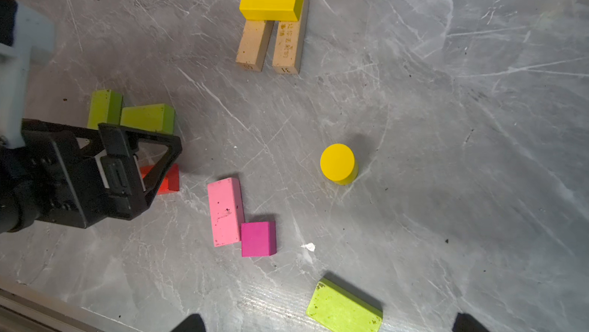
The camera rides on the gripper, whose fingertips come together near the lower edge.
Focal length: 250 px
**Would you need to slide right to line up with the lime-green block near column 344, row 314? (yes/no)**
Yes.

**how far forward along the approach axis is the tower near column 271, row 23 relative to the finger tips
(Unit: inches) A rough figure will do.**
About 10 inches, forward only.

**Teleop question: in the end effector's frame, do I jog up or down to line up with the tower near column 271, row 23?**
In the gripper's own frame, pointing straight at the tower near column 271, row 23 requires the gripper to move up.

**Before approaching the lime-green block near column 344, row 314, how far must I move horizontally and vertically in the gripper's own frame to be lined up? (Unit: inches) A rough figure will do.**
Move the gripper 1 inch right and 4 inches down.

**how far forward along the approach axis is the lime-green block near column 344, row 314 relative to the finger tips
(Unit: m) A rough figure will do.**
0.08 metres ahead.

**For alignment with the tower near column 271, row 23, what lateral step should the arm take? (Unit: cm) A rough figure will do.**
I'd say 6 centimetres left.

